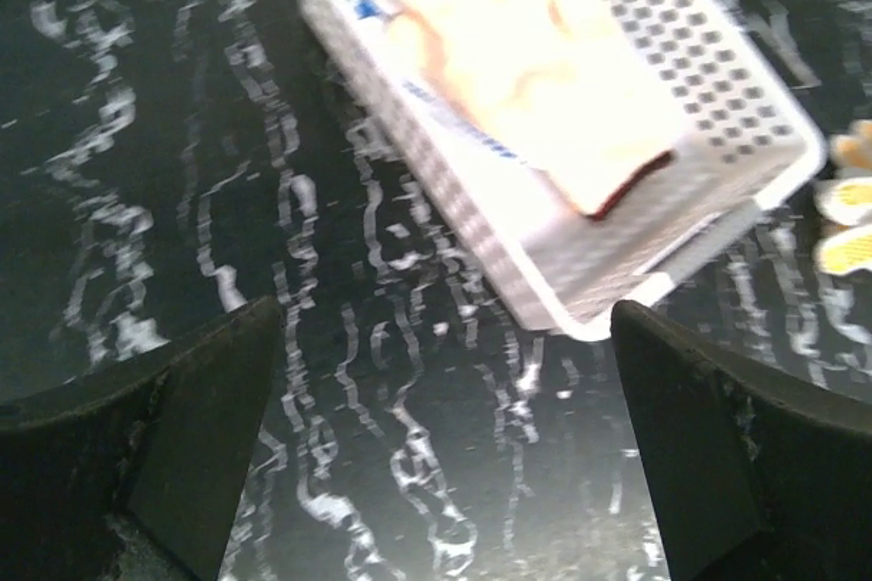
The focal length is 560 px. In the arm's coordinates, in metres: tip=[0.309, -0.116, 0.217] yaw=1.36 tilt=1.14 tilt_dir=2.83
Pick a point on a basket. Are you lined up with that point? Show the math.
Basket: at (560, 268)
Going straight down, the gripper lands at: (374, 356)
Gap right in the picture ≈ 0.120 m
Gap up in the picture ≈ 0.059 m
Picture right, in the arm's axes = (cos(yaw), sin(yaw)) = (cos(1.36), sin(1.36)) = (0.209, 0.978)
Picture up, in the arm's axes = (-sin(yaw), cos(yaw)) = (-0.978, 0.209)
Move = gap right * picture right + gap up * picture up = 0.120 * (0.209, 0.978) + 0.059 * (-0.978, 0.209) = (-0.033, 0.130) m
Goal = tip + move = (0.309, -0.116) + (-0.033, 0.130) = (0.276, 0.014) m
Distance to move = sqrt((-0.033)^2 + 0.130^2) = 0.134 m
Lined up (within 0.02 m)? 0.134 >= 0.02, so no
